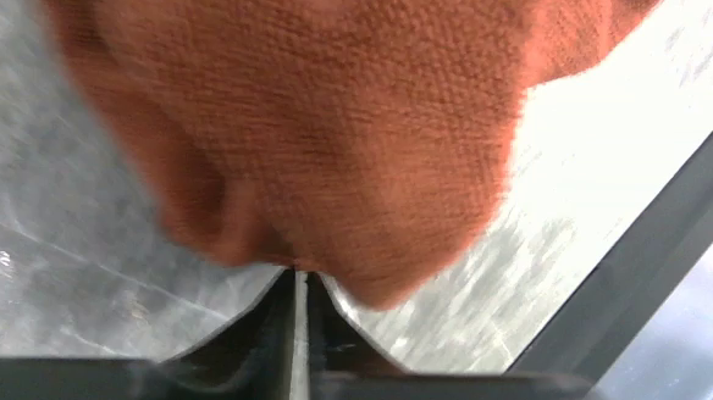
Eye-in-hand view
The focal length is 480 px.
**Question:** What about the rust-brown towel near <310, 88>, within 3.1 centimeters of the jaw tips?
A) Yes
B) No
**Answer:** B) No

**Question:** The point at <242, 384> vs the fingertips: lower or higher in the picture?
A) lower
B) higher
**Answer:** A) lower

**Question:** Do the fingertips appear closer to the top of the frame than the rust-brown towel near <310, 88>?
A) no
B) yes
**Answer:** A) no

